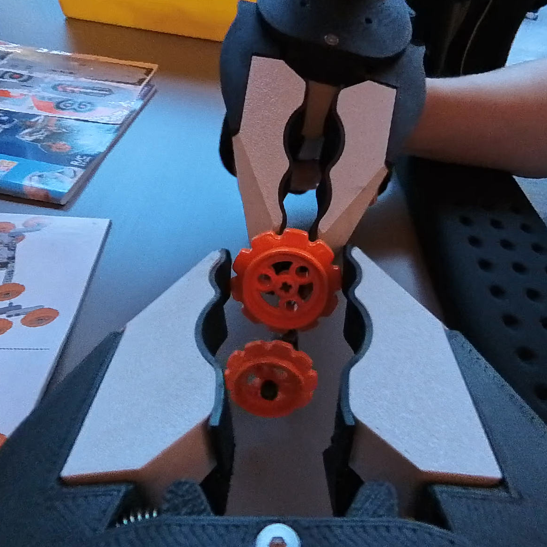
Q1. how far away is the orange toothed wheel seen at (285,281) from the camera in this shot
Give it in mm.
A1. 129 millimeters.

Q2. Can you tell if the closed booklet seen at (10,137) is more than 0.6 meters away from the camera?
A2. No.

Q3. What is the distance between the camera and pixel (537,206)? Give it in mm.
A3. 1534 millimeters.

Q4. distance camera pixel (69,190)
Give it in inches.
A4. 10 inches.

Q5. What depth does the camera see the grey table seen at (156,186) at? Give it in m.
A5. 0.29 meters.

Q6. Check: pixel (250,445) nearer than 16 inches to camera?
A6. Yes.

